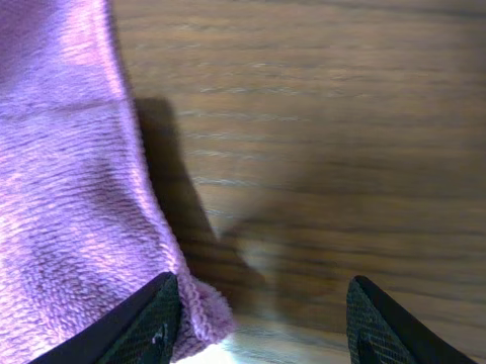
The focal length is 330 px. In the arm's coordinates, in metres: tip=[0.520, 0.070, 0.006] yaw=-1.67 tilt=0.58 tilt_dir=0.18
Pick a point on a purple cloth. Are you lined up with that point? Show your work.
Purple cloth: pixel (57, 237)
Going straight down, the gripper lands at: (269, 290)
Error right in the picture: about -0.062 m
Error up in the picture: about 0.017 m
Picture right, in the arm's axes = (cos(yaw), sin(yaw)) = (cos(-1.67), sin(-1.67)) = (-0.099, -0.995)
Picture up, in the arm's axes = (-sin(yaw), cos(yaw)) = (0.995, -0.099)
Move = error right * picture right + error up * picture up = -0.062 * (-0.099, -0.995) + 0.017 * (0.995, -0.099) = (0.023, 0.060) m
Goal = tip + move = (0.520, 0.070) + (0.023, 0.060) = (0.543, 0.130) m
Length of the move = sqrt(0.023^2 + 0.060^2) = 0.064 m
Lined up (within 0.02 m)? 0.064 >= 0.02, so no
